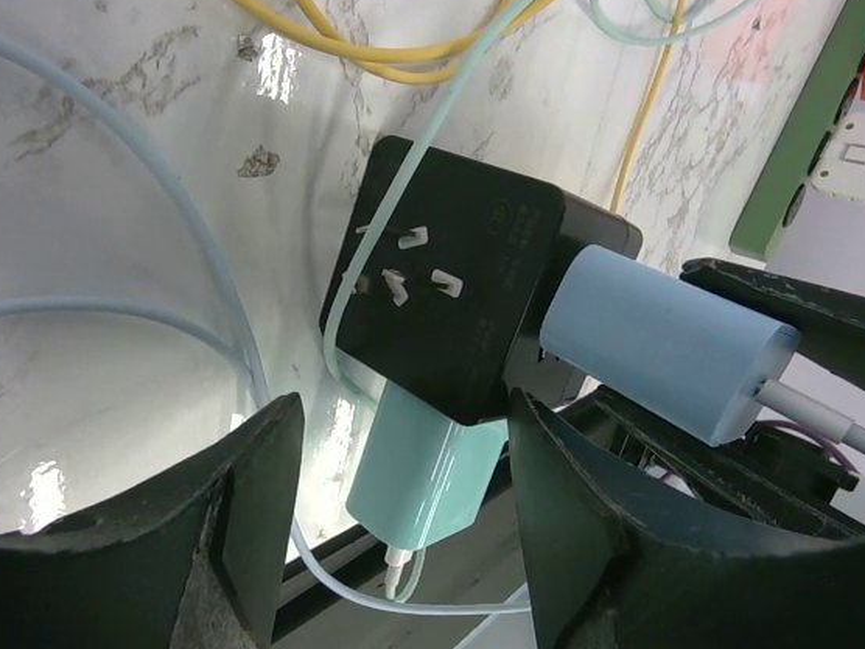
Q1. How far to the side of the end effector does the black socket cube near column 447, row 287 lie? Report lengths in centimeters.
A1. right by 1.1

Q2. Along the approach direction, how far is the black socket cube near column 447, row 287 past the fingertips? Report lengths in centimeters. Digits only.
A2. 2.1

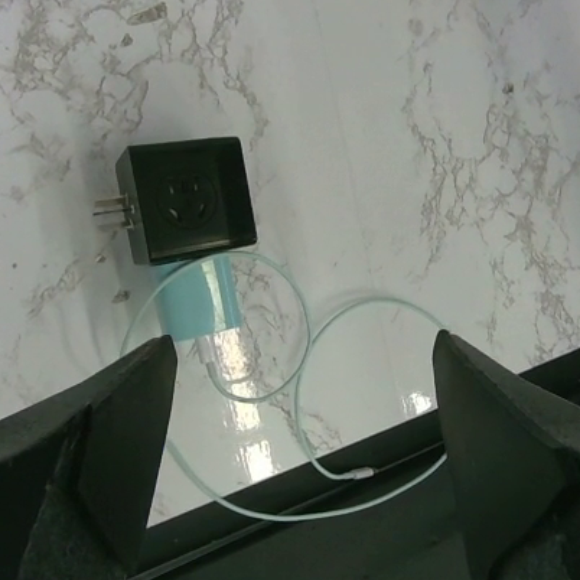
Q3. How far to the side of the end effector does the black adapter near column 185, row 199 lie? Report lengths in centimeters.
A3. left by 6.0

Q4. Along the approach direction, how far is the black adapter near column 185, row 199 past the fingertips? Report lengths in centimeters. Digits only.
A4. 13.2

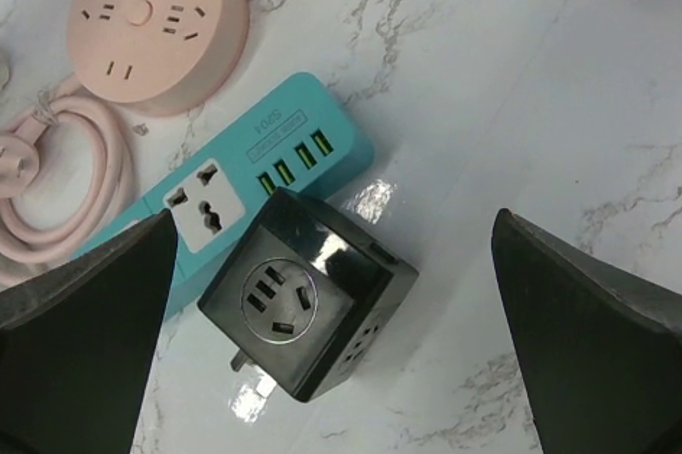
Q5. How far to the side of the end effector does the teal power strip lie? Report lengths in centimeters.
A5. left by 2.8

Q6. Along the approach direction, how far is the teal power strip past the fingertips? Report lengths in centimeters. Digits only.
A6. 8.6

